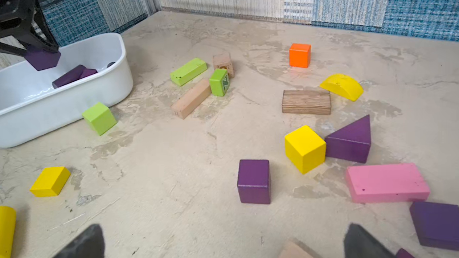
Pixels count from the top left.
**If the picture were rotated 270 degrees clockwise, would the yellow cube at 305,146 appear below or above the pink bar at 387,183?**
below

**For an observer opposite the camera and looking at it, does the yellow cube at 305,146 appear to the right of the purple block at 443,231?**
yes

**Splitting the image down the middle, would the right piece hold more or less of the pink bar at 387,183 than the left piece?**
more

